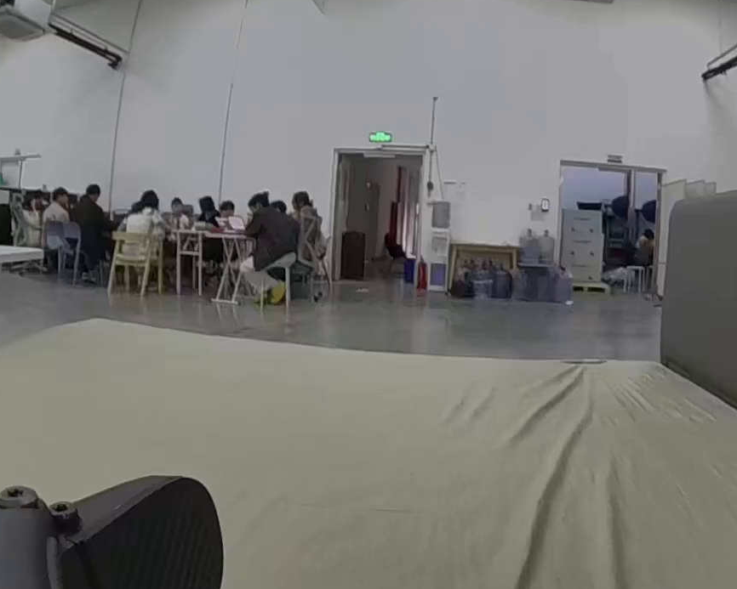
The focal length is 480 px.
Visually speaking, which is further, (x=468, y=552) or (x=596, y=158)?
(x=596, y=158)

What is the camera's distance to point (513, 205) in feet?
22.587

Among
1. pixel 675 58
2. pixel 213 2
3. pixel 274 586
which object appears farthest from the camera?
pixel 213 2

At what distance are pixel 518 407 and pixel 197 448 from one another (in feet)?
2.114

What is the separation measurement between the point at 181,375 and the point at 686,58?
8.344 metres

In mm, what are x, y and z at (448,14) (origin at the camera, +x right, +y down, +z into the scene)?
(1072, -4425, 6718)

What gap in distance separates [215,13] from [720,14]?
8890 mm

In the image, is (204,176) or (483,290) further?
(204,176)

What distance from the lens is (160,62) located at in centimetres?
778.3

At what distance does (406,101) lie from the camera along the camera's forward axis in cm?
703.8

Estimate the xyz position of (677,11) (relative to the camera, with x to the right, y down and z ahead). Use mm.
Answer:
(4881, -4722, 5866)

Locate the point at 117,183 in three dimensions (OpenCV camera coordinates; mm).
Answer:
(-4729, -1876, 8176)

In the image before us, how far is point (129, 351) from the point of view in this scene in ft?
4.341

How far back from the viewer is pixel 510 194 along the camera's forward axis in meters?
6.878

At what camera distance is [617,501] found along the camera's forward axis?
581 millimetres

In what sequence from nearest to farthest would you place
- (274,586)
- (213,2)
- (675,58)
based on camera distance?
1. (274,586)
2. (675,58)
3. (213,2)

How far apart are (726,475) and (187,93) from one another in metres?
8.903

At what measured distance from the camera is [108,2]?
793.6cm

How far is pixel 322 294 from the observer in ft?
20.317

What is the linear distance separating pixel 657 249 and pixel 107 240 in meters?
7.806

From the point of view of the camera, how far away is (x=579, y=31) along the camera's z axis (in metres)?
6.325

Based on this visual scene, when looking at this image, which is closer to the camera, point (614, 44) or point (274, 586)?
point (274, 586)

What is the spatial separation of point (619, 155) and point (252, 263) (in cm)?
550.8
